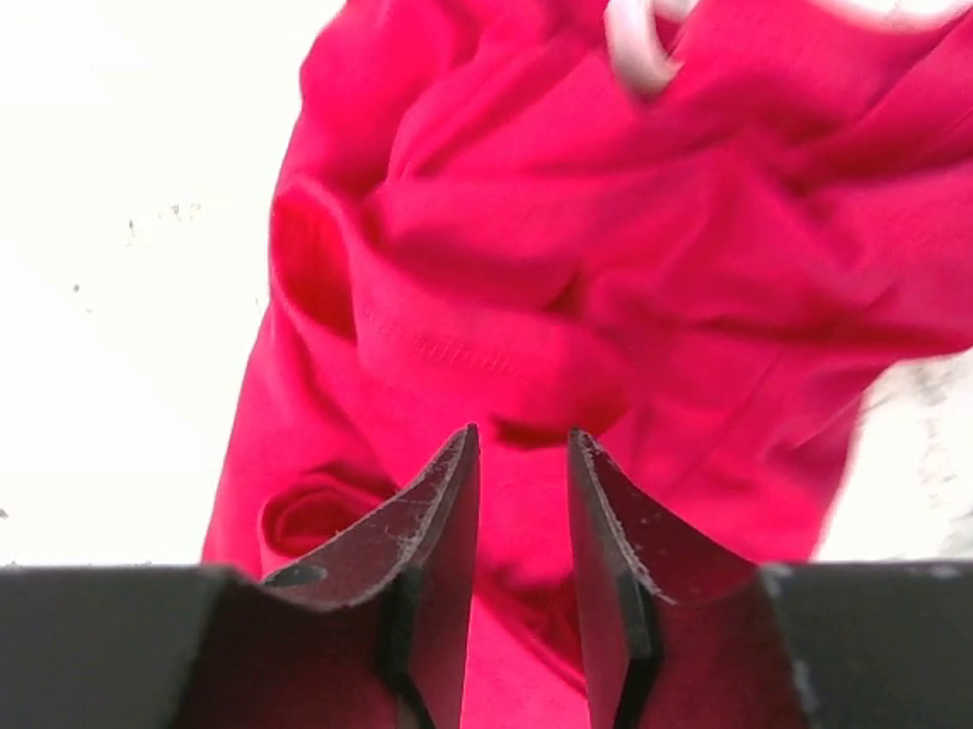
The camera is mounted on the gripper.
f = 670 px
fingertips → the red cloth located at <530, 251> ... 64mm
